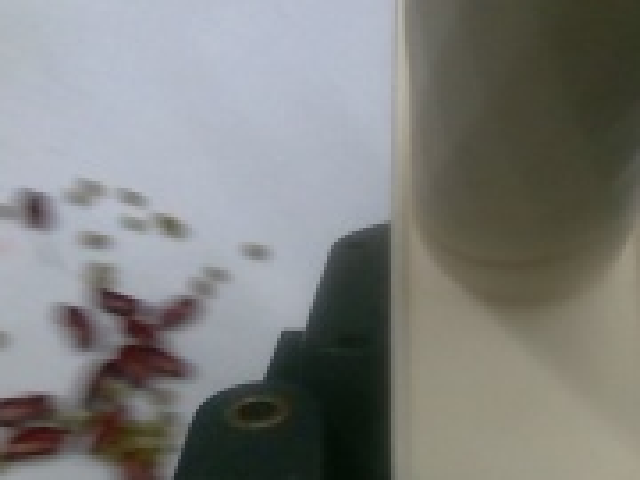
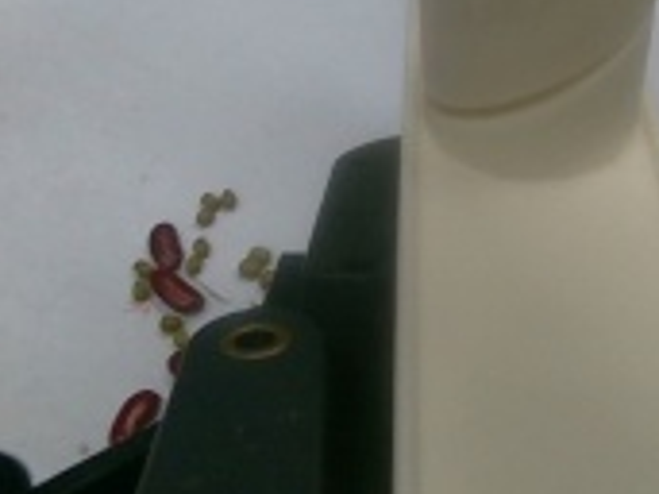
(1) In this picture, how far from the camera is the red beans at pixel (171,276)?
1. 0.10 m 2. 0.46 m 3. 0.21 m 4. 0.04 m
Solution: 3.
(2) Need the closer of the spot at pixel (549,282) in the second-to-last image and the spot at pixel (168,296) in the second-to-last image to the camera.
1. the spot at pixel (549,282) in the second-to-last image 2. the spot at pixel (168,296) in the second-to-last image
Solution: 1.
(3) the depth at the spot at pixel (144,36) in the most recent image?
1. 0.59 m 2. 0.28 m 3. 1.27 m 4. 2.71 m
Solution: 2.
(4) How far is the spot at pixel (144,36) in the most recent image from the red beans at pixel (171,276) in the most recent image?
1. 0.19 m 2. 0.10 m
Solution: 2.
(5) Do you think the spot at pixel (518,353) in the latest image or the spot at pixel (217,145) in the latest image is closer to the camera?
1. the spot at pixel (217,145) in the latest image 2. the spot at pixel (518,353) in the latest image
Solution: 2.
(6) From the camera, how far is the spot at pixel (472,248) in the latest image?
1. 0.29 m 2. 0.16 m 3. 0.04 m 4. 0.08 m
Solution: 4.
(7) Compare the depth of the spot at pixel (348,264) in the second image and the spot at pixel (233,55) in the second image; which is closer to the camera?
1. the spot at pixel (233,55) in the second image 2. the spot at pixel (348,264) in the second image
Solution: 2.
